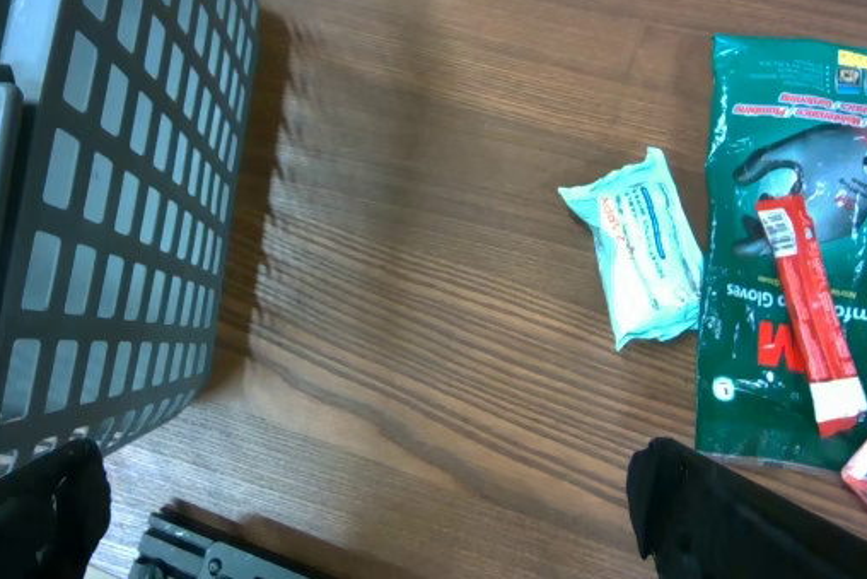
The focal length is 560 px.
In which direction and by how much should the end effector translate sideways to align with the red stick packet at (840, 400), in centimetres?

right: 29.2

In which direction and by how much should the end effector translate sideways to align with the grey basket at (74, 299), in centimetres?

left: 11.4

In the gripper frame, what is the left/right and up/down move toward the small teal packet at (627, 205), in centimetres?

right: 16.3, then down: 4.7

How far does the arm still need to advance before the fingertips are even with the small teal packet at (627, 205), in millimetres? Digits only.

272

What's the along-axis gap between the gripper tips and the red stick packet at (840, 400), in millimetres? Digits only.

204

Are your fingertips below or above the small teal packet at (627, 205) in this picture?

below

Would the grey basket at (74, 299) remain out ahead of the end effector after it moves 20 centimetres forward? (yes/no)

no

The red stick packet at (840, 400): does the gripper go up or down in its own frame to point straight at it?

down

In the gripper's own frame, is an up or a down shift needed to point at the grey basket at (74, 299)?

down

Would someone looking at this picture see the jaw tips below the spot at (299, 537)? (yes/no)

no

